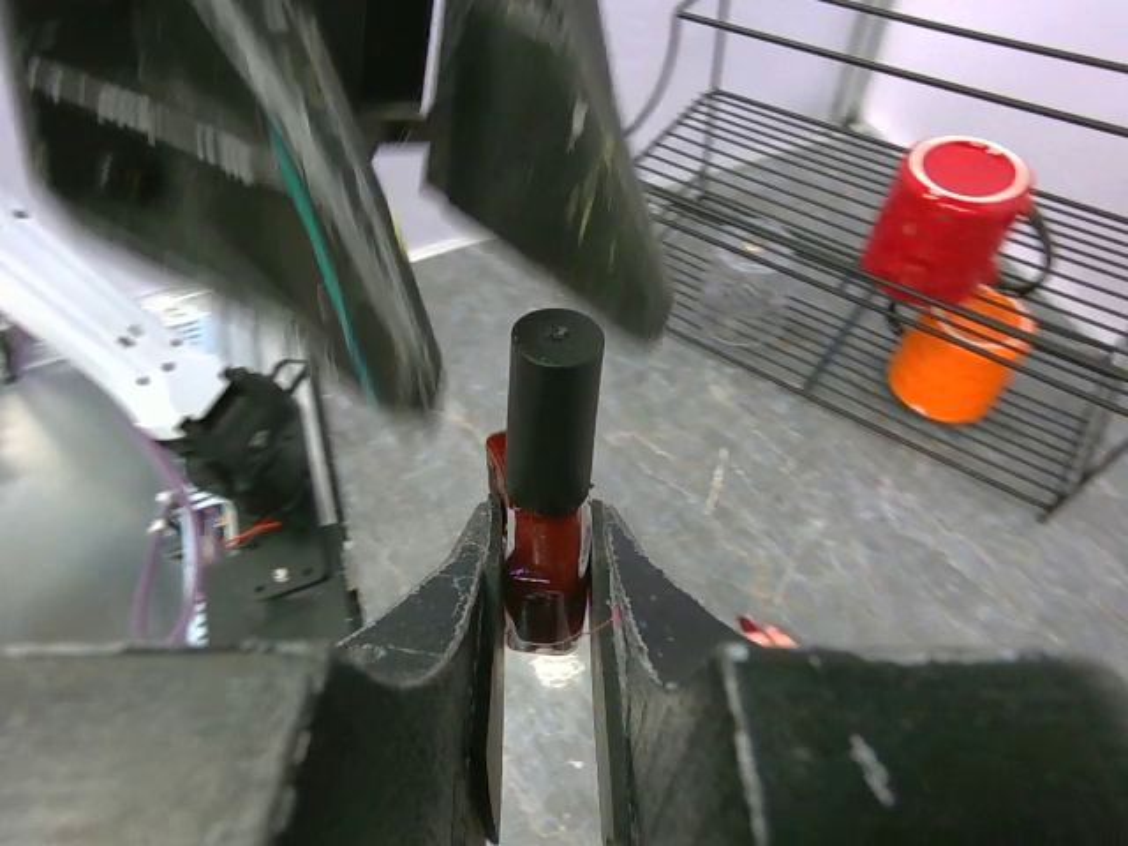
If a sorter got both items wrong, which would it have put in the 'small' bin: the red mug or the matte black cap at x=557, y=342?
a: the matte black cap b: the red mug
Answer: b: the red mug
Which side of the image, left or right, is farther from the red mug?
a: left b: right
Answer: a: left
If the length of the red mug is found by multiplying the length of the matte black cap at x=557, y=342 by some factor, would a factor smaller than 1 be wrong?
a: yes b: no
Answer: a: yes
If the matte black cap at x=557, y=342 were moved to exactly where the red mug is, would it look smaller in the photo?
a: no b: yes
Answer: b: yes
Making a two-panel strip of the orange cup and the matte black cap at x=557, y=342 arranged as they are in the photo, which panel goes on the left, the matte black cap at x=557, y=342 or the orange cup?
a: the matte black cap b: the orange cup
Answer: a: the matte black cap
In a re-render with exponential distance fog, which would show weaker contrast, the orange cup or the matte black cap at x=557, y=342?
a: the matte black cap b: the orange cup
Answer: b: the orange cup
